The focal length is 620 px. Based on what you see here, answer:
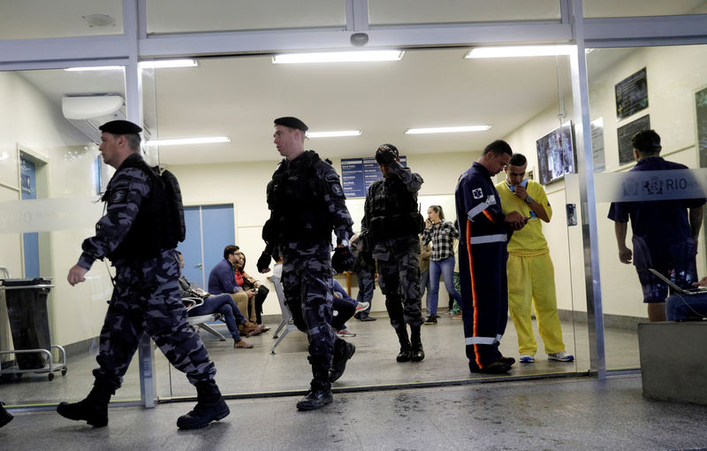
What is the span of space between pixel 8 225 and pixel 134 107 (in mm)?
1050

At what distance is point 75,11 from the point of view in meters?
3.79

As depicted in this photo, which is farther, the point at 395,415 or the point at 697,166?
the point at 697,166

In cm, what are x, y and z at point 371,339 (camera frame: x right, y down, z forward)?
(20, 128, 701)

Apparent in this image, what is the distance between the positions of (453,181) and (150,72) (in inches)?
335

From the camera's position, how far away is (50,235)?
3762mm

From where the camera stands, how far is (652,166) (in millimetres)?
3920

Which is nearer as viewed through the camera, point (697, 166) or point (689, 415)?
point (689, 415)

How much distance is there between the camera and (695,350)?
3.00 metres

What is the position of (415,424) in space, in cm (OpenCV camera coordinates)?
(29, 94, 292)

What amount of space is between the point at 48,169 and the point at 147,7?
118 centimetres

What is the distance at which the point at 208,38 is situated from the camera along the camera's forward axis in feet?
12.7

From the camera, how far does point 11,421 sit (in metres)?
3.35

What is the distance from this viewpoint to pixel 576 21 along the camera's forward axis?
13.0 ft

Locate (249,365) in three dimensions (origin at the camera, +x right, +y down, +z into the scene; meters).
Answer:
(-0.89, 1.20, 5.32)

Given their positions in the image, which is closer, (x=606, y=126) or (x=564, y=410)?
(x=564, y=410)

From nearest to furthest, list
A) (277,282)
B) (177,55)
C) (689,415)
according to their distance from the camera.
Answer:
(689,415)
(177,55)
(277,282)

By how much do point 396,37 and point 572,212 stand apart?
158cm

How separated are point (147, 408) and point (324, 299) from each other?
1.26 meters

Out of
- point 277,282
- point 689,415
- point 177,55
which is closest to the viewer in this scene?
point 689,415

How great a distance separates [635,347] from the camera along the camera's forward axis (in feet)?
12.8

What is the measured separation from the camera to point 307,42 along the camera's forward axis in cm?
388

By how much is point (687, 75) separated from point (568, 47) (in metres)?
0.79
